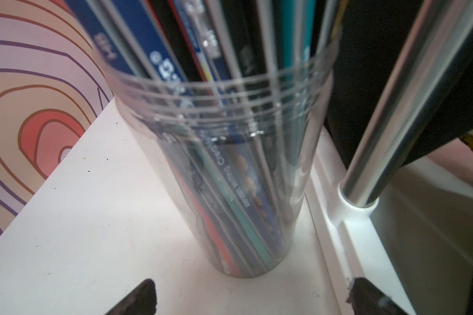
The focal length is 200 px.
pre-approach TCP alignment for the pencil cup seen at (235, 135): 6 millimetres left; 71 millimetres up
